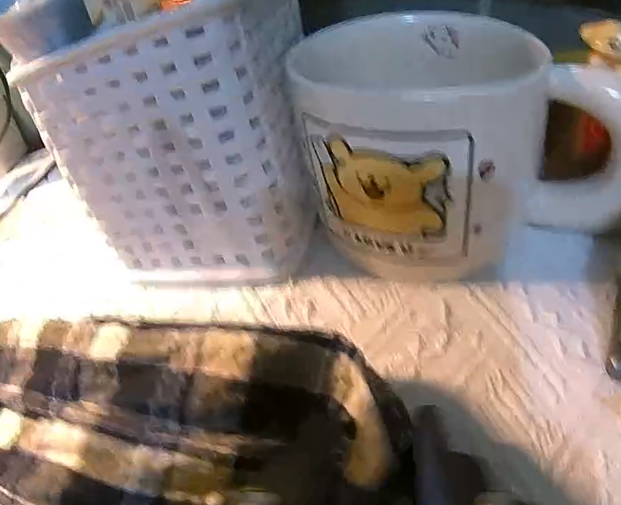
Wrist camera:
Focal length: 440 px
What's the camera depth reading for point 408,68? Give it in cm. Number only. 18.5
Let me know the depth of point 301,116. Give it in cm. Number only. 14.8
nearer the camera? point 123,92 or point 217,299 point 123,92
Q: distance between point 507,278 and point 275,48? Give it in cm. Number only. 12.4
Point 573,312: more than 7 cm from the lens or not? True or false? True.
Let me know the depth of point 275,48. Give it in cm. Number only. 14.7
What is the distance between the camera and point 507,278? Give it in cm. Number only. 16.2
